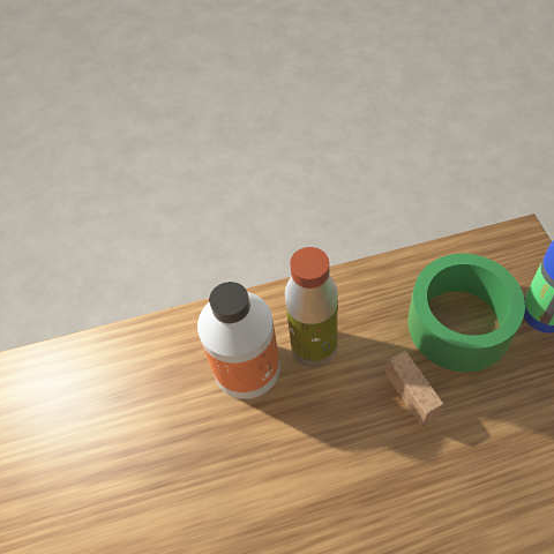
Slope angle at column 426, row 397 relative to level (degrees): 0
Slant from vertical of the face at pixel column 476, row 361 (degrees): 0
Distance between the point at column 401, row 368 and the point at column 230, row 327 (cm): 16
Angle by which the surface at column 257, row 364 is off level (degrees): 90
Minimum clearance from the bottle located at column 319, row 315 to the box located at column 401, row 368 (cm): 5
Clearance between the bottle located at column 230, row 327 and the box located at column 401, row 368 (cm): 10
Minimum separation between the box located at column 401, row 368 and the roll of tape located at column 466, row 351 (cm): 2
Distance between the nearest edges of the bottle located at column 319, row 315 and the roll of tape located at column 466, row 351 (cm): 7
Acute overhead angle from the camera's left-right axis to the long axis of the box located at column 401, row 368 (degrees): 63
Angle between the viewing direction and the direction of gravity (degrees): 34
